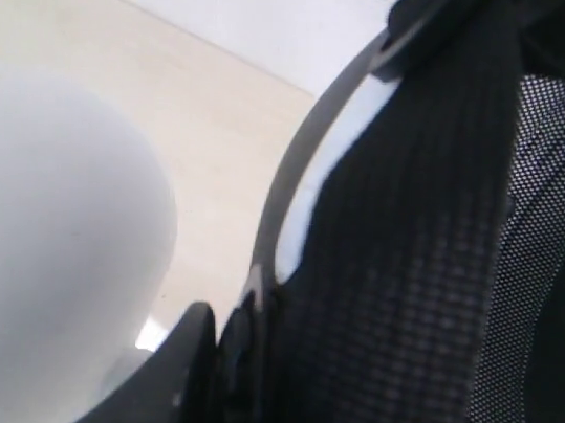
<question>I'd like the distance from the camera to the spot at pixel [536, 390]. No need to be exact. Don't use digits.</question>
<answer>One hundred ninety-one millimetres</answer>
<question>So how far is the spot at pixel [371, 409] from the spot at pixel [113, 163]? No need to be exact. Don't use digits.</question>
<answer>Five hundred eighty millimetres</answer>
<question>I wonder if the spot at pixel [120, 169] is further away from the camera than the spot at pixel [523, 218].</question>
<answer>Yes</answer>
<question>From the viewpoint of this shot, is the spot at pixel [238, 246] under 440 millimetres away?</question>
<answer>No</answer>
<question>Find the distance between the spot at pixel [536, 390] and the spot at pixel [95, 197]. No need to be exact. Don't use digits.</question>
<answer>Four hundred eighty-two millimetres</answer>
